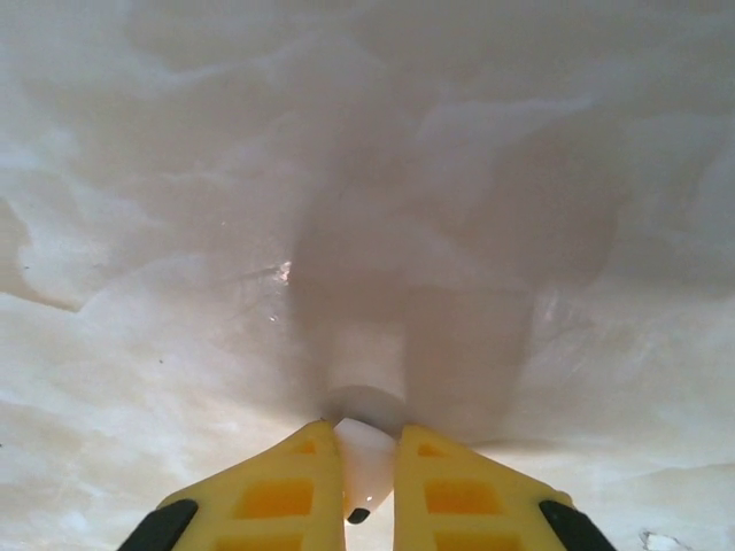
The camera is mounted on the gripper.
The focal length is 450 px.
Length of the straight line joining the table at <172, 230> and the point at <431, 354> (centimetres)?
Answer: 4.9cm
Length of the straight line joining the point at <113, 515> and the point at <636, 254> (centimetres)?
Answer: 15.0cm
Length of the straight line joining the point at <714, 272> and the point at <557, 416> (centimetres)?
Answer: 3.6cm
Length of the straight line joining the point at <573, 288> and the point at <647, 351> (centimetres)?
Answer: 1.8cm
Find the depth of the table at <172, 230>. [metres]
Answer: 0.074m
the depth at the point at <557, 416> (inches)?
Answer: 3.3in
